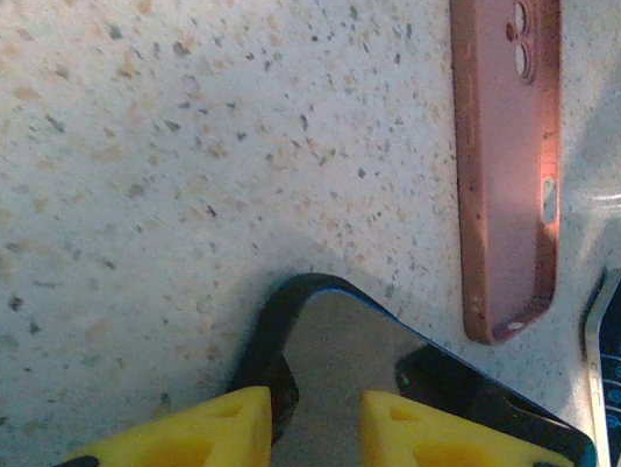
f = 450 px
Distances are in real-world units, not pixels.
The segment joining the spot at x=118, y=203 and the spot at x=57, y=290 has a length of 2 cm.
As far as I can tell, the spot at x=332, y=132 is 12 cm from the camera.
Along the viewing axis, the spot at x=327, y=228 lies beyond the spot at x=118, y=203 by 4 cm.
